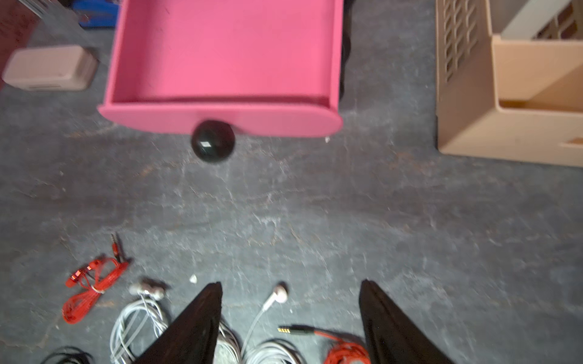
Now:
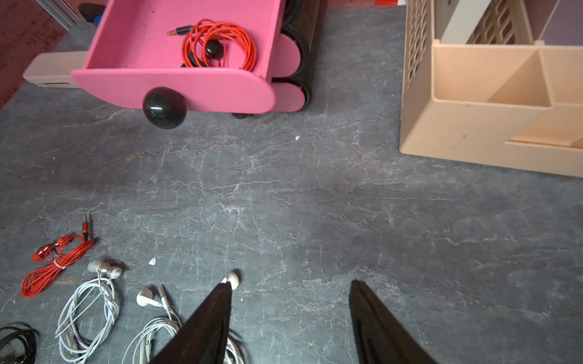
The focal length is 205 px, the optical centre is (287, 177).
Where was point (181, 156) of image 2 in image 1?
[204, 166]
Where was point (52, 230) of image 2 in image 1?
[79, 252]
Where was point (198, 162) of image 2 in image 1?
[223, 171]
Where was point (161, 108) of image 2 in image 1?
[212, 145]
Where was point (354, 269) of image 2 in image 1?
[400, 275]
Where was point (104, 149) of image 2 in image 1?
[116, 161]
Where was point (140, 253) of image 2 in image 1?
[179, 271]
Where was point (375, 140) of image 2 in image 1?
[411, 139]
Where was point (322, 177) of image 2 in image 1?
[358, 182]
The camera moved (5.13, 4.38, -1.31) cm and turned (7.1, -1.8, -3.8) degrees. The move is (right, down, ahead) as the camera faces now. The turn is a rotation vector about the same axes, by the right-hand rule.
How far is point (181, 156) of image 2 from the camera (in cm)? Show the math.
Match in image 1: (204, 166)
Lens distortion: small
Without the rotation = (204, 166) rotated by (-7.1, 1.8, 3.8) degrees = (212, 186)
Disparity in x = 212 − 181 = 31 px
Pixels from centre = 212 − 287 = -75 px
Depth = (focal length × move right − pixels from centre × move ahead) / disparity = (205 × 5.13 − (-75) × (-1.31)) / 31 = (1051.65 − 98.25) / 31 = 953.4 / 31 = 30.8 cm
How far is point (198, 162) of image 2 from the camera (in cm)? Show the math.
Match in image 1: (223, 171)
Lens distortion: small
Without the rotation = (223, 171) rotated by (-7.1, 1.8, 3.8) degrees = (230, 192)
Disparity in x = 230 − 198 = 32 px
Pixels from centre = 230 − 287 = -57 px
Depth = (focal length × move right − pixels from centre × move ahead) / disparity = (205 × 5.13 − (-57) × (-1.31)) / 32 = (1051.65 − 74.67) / 32 = 976.98 / 32 = 30.5 cm
